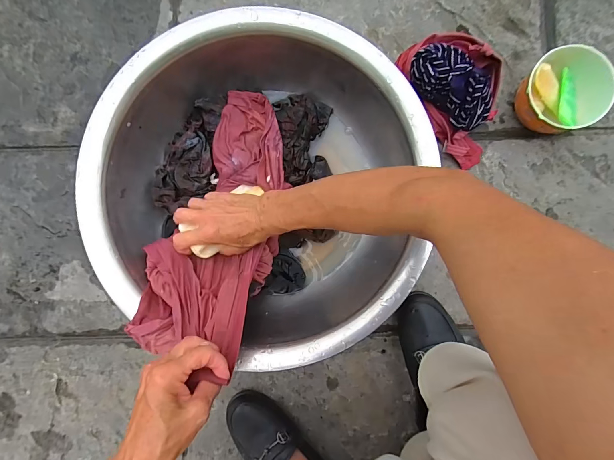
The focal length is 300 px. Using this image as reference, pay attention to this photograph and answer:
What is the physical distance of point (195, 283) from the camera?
374 mm

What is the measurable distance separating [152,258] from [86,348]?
235 millimetres

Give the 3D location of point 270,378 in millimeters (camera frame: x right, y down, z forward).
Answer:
(-57, 235, 483)

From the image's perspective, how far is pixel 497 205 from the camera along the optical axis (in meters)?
0.188

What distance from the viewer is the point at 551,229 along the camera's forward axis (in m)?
0.159

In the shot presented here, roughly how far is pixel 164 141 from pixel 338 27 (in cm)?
28.5

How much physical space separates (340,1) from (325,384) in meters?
0.609

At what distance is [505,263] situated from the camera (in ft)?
0.533

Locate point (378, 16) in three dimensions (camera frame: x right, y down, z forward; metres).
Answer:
(0.114, -0.342, 0.487)

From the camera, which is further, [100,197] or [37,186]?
[37,186]

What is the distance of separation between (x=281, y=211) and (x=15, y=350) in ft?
1.668

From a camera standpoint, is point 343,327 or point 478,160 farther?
point 478,160

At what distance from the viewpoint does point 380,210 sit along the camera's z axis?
0.248 meters

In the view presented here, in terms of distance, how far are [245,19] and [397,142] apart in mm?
242

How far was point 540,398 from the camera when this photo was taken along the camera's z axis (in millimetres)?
127

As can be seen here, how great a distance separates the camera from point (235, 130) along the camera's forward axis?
1.370 feet

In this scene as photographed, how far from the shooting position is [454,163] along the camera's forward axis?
486mm

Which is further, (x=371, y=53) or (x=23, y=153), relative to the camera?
(x=23, y=153)

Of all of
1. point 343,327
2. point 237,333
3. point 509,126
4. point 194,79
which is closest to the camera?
point 237,333

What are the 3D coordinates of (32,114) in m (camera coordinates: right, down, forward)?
(-0.435, -0.183, 0.483)

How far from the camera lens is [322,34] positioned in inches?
14.67

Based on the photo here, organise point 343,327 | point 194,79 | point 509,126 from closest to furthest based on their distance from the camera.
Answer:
point 343,327, point 194,79, point 509,126

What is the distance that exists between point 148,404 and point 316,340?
185mm
